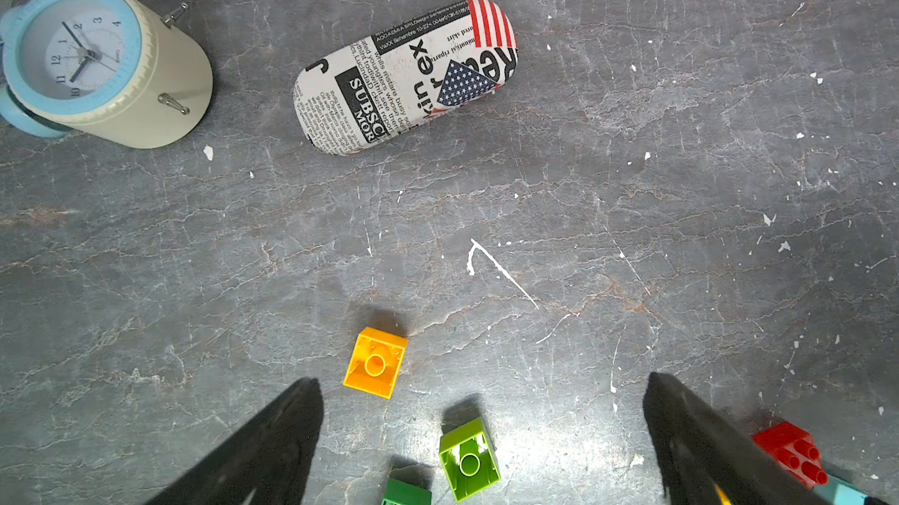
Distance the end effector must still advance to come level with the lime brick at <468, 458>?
67 mm along the approach axis.
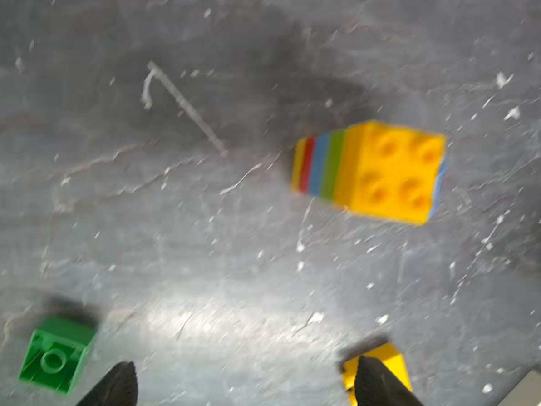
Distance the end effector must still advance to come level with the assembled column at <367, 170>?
44 mm along the approach axis.
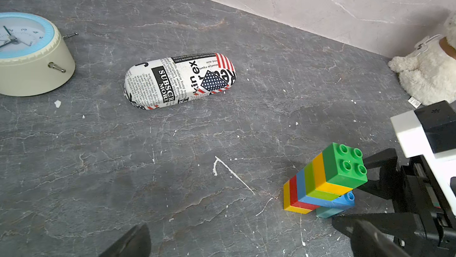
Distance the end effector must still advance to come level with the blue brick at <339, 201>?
112 mm along the approach axis.
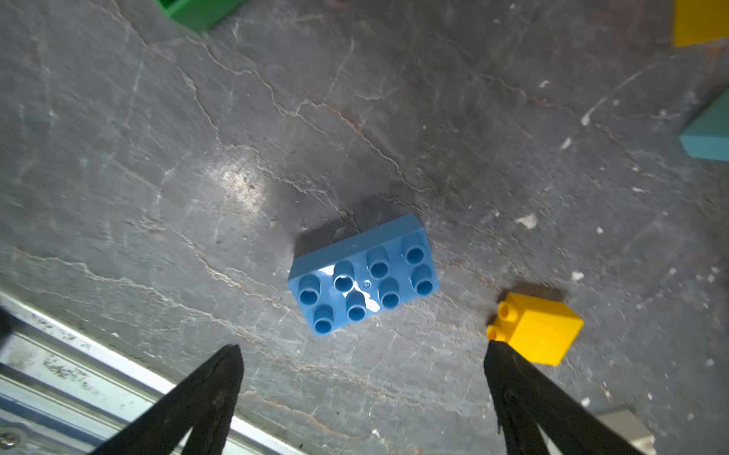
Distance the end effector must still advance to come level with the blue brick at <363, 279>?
27 mm along the approach axis.
